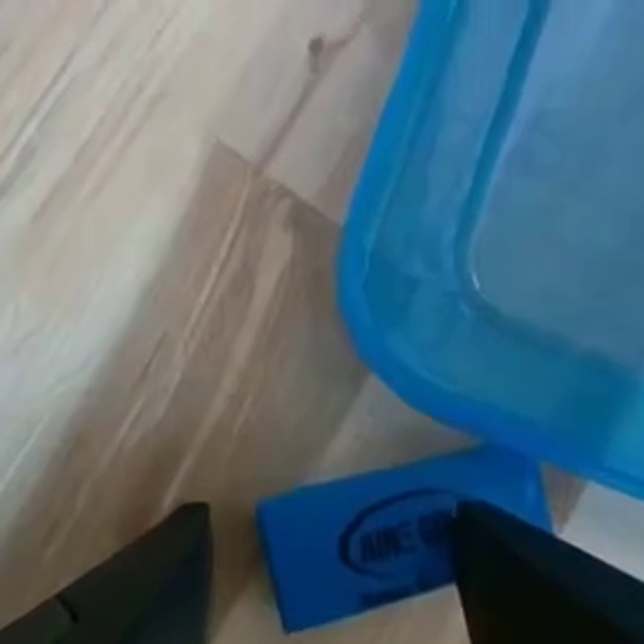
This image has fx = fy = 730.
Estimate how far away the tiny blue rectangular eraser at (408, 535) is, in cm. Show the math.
Physical size ≈ 1.9 cm
Edge pixels: (392, 468), (422, 594)
Size in pixels = √((422 − 392)² + (594 − 468)²) = 130 px
Distance = focal length × physical size ÷ size in pixels = 730 × 1.9 ÷ 130 = 10.7 cm
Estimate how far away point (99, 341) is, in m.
0.103
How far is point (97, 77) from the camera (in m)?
0.104
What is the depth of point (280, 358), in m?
0.108
